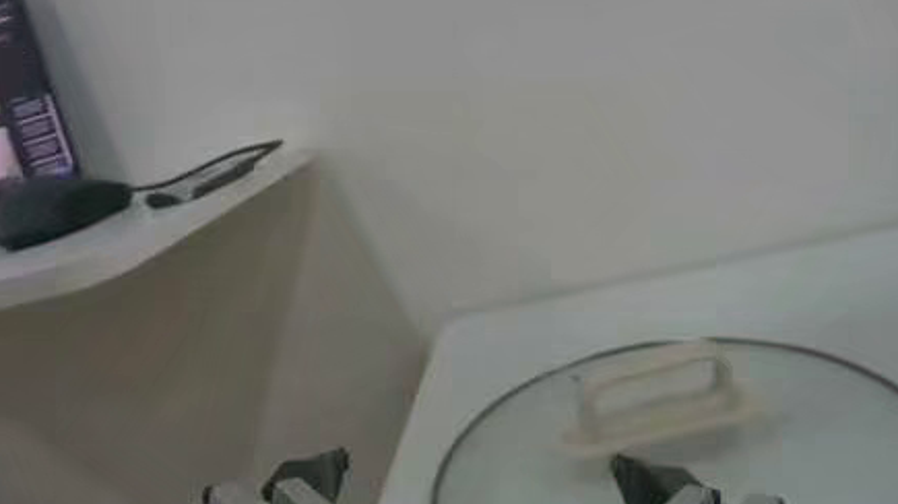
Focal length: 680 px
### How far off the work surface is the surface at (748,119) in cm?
12.2 centimetres

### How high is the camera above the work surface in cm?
25.6 centimetres

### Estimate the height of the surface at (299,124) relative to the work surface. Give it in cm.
21.8 centimetres

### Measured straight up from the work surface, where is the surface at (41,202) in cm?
23.0 centimetres

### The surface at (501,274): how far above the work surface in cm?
2.9 centimetres

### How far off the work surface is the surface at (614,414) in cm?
3.2 centimetres

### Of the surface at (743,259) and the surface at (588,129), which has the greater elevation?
the surface at (588,129)

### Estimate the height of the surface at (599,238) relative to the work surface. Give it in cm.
4.4 centimetres

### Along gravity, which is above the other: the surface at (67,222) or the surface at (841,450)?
the surface at (67,222)

